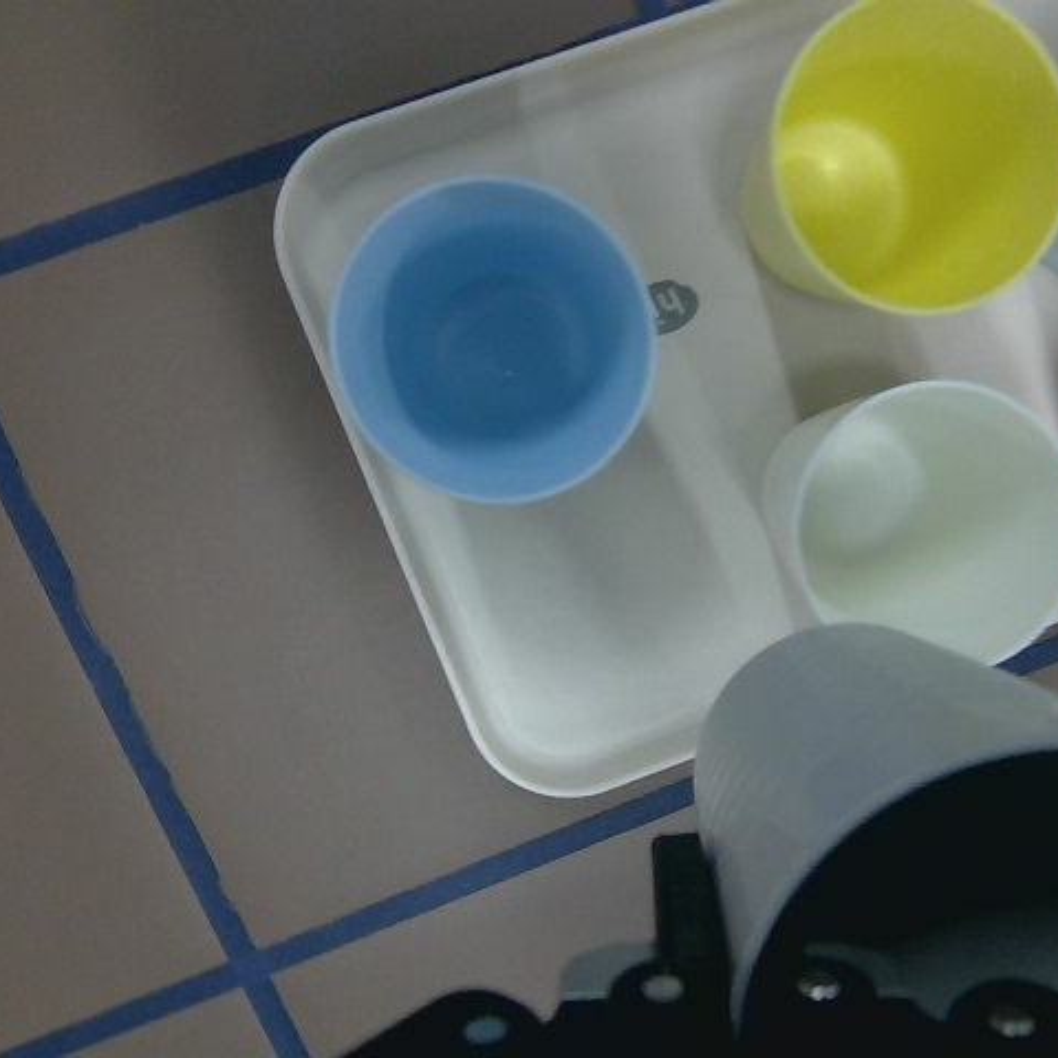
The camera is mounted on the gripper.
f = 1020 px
**Question:** To pick up the cup at (490,314), how wide is it across? A rough figure will do. Tell me briefly.
**Answer:** The physical width of the cup at (490,314) comes out to 3 in.

**Question:** The cup at (490,314) — depth? A rough figure will do. Tell me briefly.
**Answer:** The depth of the cup at (490,314) is 11 in.

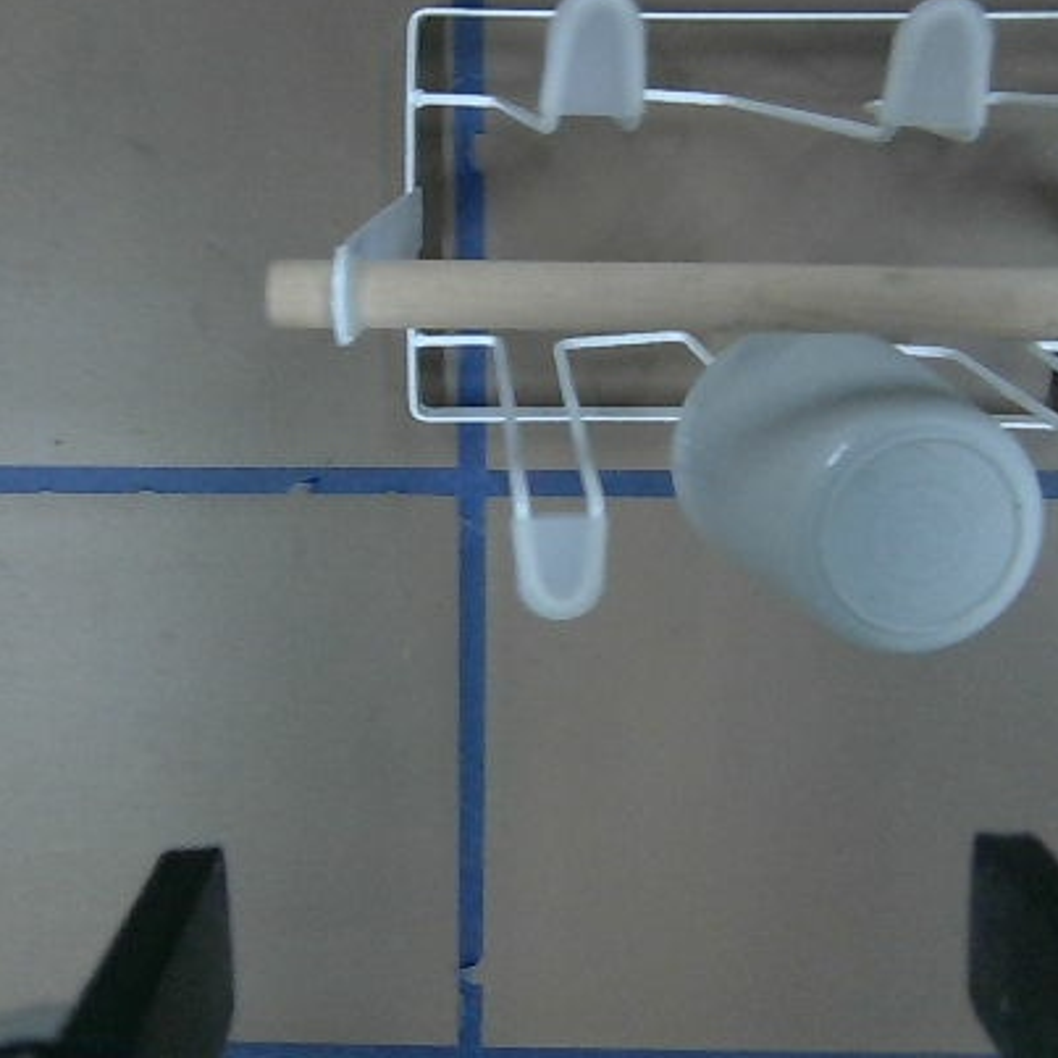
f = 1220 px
**Question:** The cup at (830,465) — depth? A rough figure will do. Tell me briefly.
**Answer:** The depth of the cup at (830,465) is 10 in.

